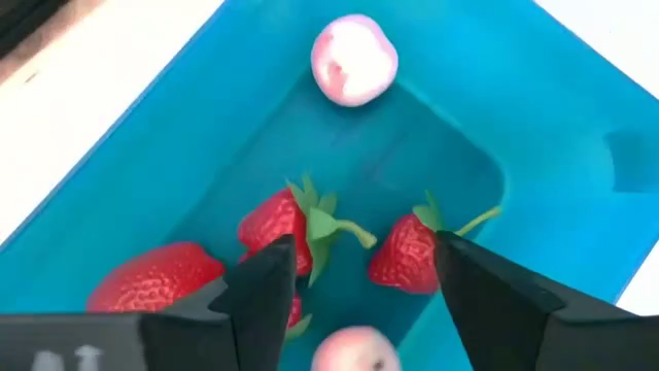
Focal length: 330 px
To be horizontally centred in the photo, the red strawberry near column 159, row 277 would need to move right.
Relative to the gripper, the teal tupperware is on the right.
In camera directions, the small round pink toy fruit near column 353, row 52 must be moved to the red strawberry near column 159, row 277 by 3 inches to the left, 3 inches down and 1 inch back.
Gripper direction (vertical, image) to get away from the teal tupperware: down.
